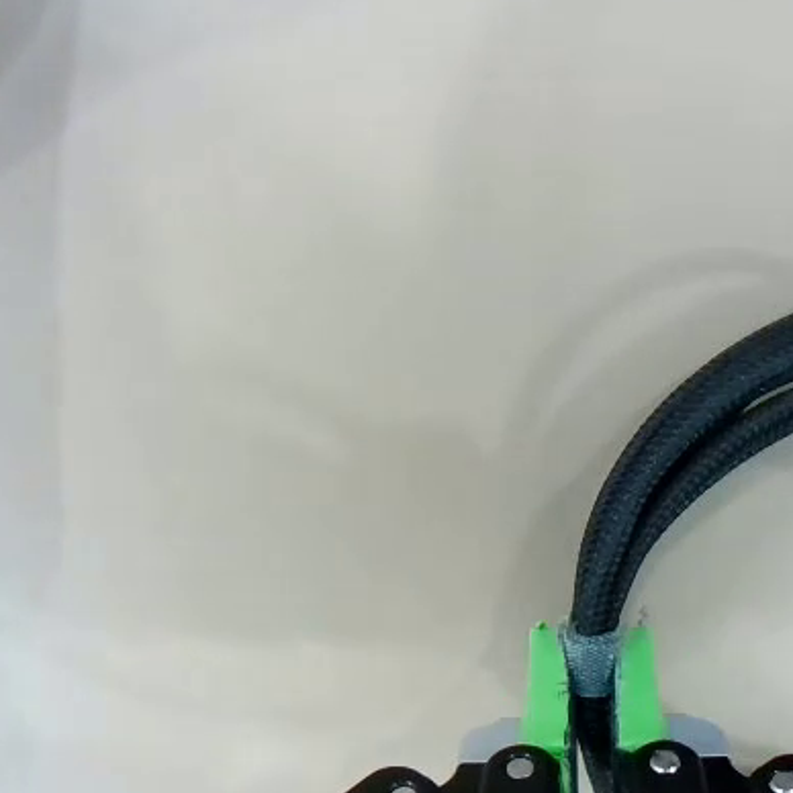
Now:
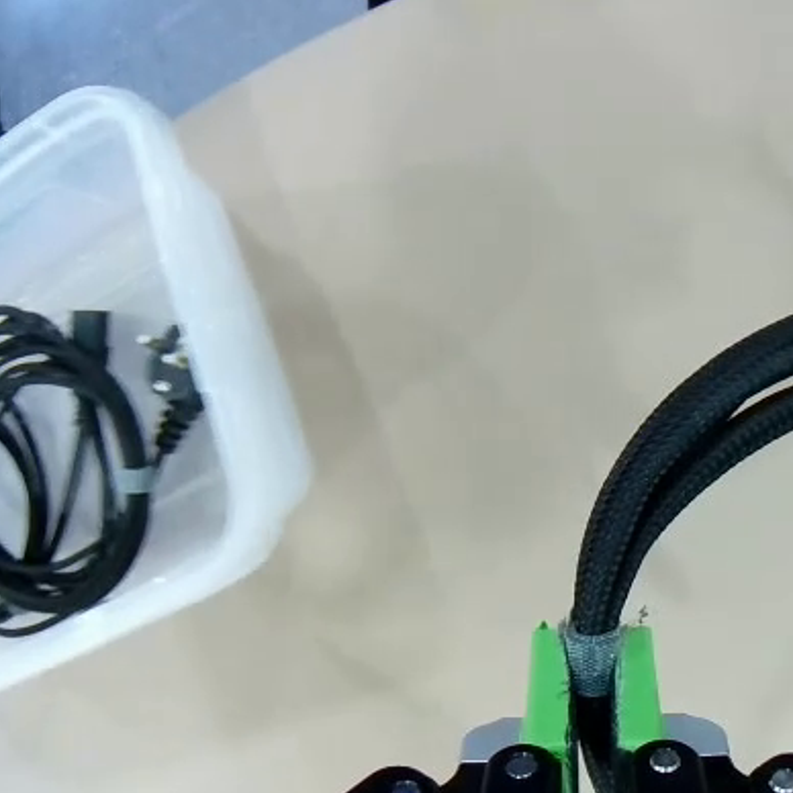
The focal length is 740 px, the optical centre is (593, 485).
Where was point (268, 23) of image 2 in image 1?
out of view
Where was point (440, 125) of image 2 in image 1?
out of view
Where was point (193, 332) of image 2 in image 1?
out of view
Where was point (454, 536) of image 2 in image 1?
[112, 403]
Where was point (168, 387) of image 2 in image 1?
out of view
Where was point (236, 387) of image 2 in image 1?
out of view
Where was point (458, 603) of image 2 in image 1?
[89, 534]
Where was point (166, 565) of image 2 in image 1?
out of view
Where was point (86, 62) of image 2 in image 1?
out of view
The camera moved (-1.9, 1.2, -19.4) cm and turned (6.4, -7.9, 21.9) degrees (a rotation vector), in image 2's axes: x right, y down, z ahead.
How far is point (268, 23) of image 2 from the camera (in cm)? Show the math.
In image 1: out of view, so can't triangulate
Estimated depth ≈ 113.6 cm
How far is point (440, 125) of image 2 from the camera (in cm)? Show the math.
In image 1: out of view, so can't triangulate
Estimated depth ≈ 32.7 cm
